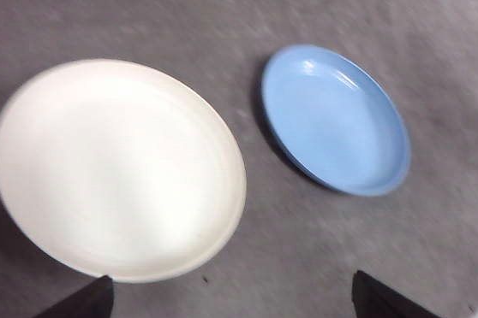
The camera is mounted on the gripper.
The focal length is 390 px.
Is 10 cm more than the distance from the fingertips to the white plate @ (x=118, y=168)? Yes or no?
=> No
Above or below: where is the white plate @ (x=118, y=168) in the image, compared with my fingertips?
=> Above
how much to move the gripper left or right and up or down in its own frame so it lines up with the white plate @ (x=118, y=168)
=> Left 10.2 cm / down 3.0 cm
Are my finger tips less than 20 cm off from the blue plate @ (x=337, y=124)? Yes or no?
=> No
